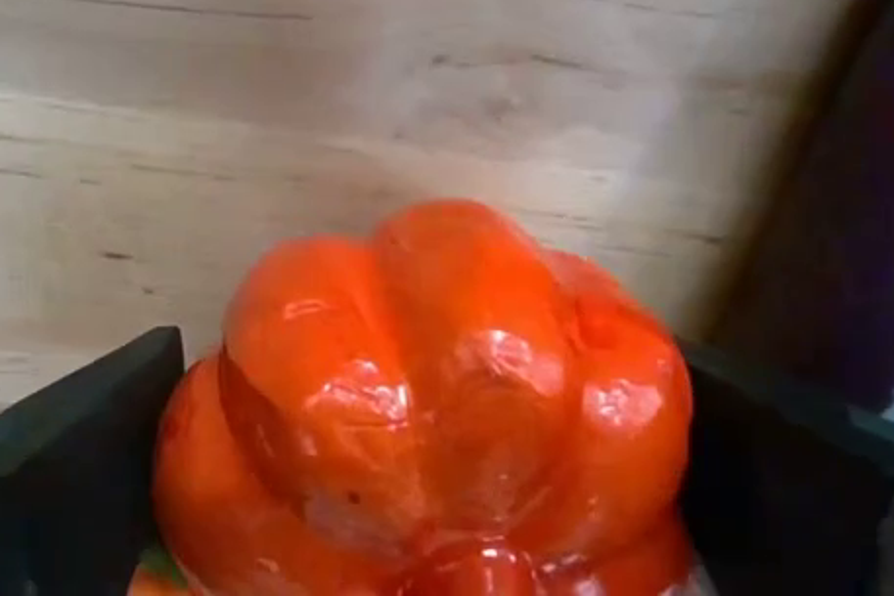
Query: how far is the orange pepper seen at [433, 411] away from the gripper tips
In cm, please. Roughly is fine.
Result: About 4 centimetres.
